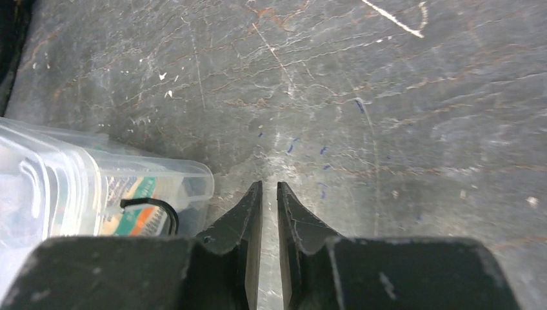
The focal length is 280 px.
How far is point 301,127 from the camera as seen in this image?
0.748 feet

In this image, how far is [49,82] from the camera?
0.43 m

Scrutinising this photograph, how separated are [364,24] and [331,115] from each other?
7.2 cm

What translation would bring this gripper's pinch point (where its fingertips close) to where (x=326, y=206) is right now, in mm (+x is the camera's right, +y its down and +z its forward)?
(43, 22, 65)

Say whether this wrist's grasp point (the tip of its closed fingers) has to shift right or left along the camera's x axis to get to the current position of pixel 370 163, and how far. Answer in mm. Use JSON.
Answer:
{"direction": "right", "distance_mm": 73}

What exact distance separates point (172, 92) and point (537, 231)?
31.6 centimetres

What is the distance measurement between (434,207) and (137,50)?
1.146 ft

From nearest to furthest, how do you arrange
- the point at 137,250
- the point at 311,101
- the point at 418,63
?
the point at 137,250
the point at 418,63
the point at 311,101

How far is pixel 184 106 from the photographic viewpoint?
29.1 cm

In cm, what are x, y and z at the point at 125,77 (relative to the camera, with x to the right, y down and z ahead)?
(-18.1, -9.6, 34.2)

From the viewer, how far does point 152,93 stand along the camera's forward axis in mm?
316

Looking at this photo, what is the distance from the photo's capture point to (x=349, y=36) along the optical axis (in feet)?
0.70

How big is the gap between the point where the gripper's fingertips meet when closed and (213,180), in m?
0.13

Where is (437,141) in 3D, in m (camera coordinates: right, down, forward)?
(0.109, -0.010, 0.182)

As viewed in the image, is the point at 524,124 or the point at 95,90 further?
the point at 95,90

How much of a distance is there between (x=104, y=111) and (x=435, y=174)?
37.6cm

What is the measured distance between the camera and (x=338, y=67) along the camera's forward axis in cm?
21.7

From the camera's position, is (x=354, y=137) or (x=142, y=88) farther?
(x=142, y=88)

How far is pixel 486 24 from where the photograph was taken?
0.17 m

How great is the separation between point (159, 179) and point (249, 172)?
0.07m

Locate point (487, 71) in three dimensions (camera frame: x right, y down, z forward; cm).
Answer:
(13.4, -5.3, 17.2)

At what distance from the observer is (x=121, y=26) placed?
353 millimetres

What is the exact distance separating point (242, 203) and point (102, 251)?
7.9 cm

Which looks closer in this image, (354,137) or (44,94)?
(354,137)

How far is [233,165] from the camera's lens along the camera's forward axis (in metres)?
0.26

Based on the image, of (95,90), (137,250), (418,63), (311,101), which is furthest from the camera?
(95,90)

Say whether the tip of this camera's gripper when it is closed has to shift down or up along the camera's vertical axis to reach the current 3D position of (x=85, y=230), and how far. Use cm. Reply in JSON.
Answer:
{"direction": "down", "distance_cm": 2.6}
